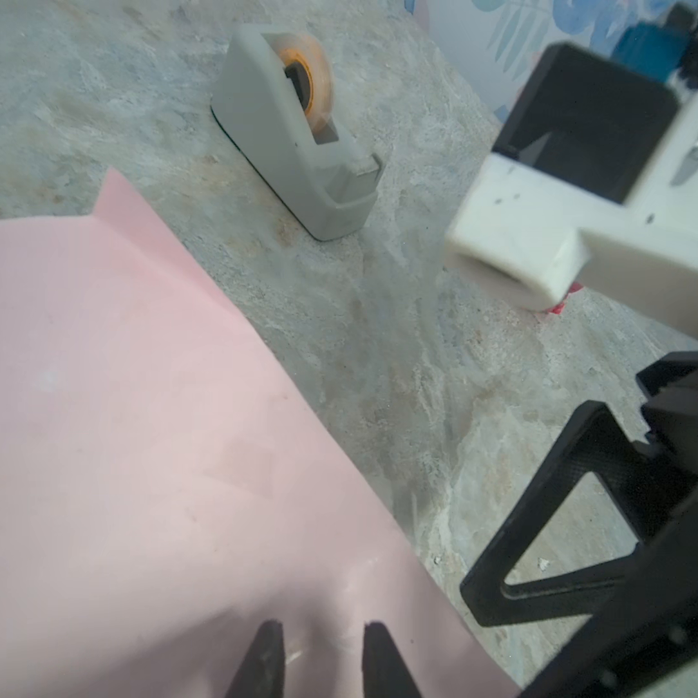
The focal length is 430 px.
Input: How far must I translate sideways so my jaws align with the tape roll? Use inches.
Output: Left by 0.6 in
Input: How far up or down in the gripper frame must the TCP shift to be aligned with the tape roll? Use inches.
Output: Up by 5.4 in
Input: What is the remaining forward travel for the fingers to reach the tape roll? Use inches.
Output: 9.4 in
